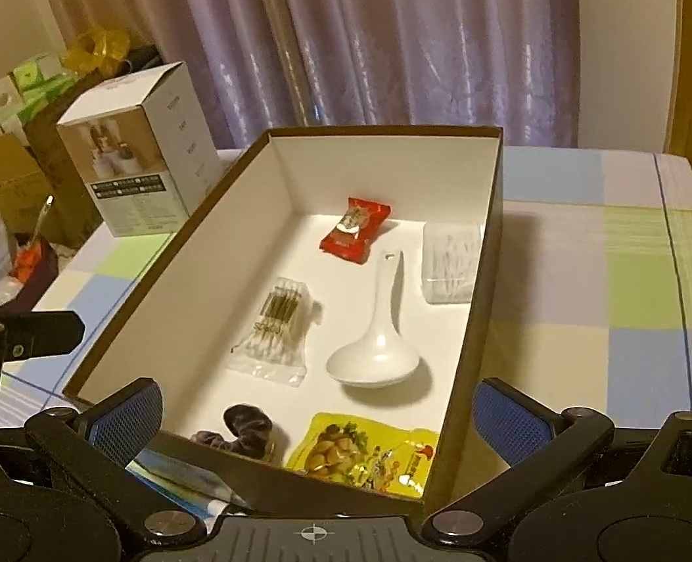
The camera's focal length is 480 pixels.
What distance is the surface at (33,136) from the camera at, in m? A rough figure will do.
0.99
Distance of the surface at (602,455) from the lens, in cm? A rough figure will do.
8
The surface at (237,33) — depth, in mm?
1379
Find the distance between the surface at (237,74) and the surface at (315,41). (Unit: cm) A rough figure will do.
29
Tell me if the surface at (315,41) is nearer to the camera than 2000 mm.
Yep
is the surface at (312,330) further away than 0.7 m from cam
Nope
